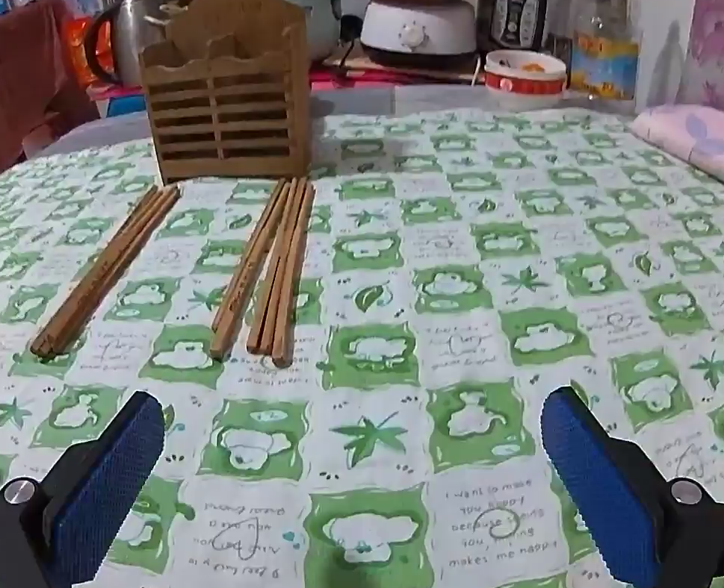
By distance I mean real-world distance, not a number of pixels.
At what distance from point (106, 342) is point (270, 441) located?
12.7cm

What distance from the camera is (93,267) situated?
297mm

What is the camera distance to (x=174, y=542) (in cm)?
14.4

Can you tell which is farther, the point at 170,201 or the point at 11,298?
the point at 170,201

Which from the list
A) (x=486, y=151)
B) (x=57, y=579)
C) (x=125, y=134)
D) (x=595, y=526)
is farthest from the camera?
(x=125, y=134)

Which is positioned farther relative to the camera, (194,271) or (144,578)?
(194,271)

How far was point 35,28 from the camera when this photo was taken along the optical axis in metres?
1.318

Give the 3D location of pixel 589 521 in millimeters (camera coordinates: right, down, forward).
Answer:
(48, 49, 80)

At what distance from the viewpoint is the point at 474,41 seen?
0.753 meters

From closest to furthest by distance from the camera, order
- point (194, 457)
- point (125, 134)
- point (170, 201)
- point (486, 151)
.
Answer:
point (194, 457) < point (170, 201) < point (486, 151) < point (125, 134)

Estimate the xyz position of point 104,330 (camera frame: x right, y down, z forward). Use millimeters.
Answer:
(-155, 24, 247)

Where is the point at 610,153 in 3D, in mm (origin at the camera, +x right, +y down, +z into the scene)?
(270, -148, 430)

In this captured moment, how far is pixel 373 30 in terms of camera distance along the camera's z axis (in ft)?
2.451

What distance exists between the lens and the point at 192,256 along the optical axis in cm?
31.3

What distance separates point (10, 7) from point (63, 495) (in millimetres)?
2158

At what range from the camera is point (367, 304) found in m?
0.257

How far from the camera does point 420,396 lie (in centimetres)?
20.1

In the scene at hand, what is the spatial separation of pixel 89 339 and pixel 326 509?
180 millimetres

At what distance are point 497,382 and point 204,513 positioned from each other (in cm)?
13.7

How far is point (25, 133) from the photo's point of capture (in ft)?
4.622

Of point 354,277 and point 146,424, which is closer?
point 146,424

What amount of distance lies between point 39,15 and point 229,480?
2142 millimetres
